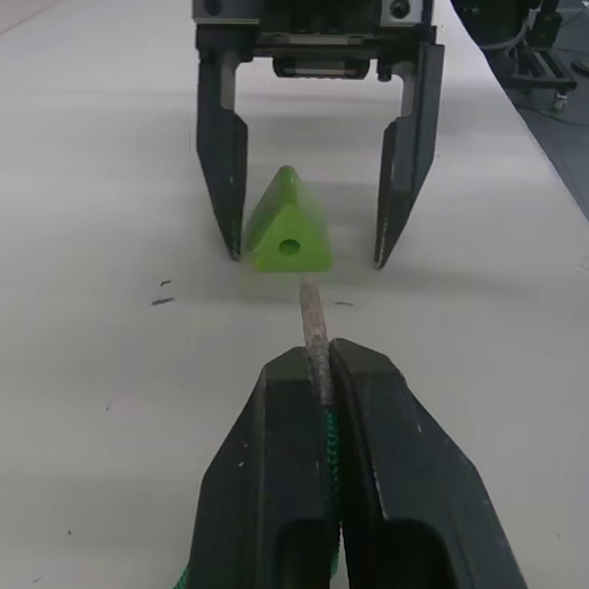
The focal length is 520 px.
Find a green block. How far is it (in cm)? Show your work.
Location: (287, 242)
Endpoints: (289, 167), (289, 272)
Span in the image = 272 - 167 = 105 px
Physical span ≈ 3.8 cm
Depth = focal length · physical span / span in the image = 520 · 3.8 / 105 = 18.8 cm
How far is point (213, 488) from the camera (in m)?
0.067
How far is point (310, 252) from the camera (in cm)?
18.4
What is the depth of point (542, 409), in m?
0.143
